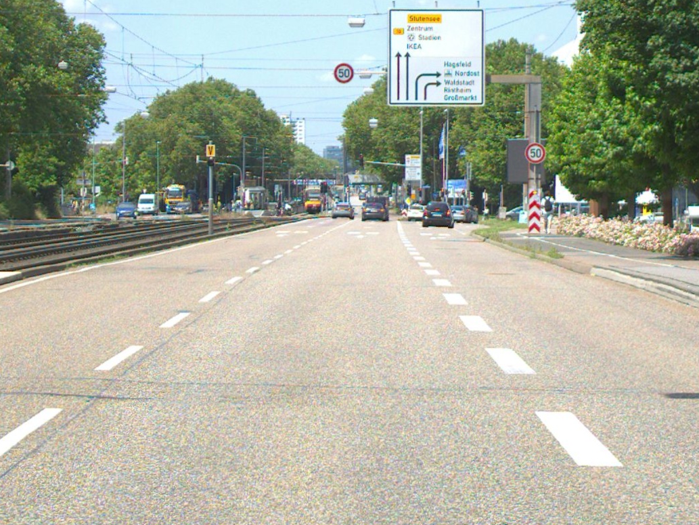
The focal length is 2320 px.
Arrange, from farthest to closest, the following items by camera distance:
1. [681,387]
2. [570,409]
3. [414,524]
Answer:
[681,387]
[570,409]
[414,524]

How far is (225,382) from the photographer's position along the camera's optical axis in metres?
18.0

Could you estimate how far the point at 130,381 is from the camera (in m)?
17.8

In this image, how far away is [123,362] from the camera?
19209 millimetres

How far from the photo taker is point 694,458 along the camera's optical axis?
13240mm

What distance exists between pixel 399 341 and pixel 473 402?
6.22 metres

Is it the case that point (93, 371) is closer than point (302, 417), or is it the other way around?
point (302, 417)

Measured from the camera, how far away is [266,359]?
2031 centimetres

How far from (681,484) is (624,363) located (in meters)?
8.19

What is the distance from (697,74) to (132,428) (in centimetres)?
3184

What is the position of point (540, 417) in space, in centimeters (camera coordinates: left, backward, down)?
(-127, -1537, 102)

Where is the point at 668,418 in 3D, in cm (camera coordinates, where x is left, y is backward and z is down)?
(-212, -1545, 103)

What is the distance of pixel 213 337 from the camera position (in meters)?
23.3

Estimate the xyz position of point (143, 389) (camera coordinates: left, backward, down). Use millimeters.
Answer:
(1520, -17135, 929)

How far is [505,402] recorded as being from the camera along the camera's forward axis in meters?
16.5

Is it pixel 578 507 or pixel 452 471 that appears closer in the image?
pixel 578 507

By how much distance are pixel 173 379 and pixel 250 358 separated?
2.30 meters

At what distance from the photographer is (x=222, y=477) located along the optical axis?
12.2 metres

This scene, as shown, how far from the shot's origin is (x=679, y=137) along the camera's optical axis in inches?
2358

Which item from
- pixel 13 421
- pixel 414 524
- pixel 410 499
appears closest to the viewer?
pixel 414 524

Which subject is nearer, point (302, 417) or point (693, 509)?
point (693, 509)

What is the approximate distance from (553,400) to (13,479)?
18.2ft

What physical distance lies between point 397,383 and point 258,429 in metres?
3.56
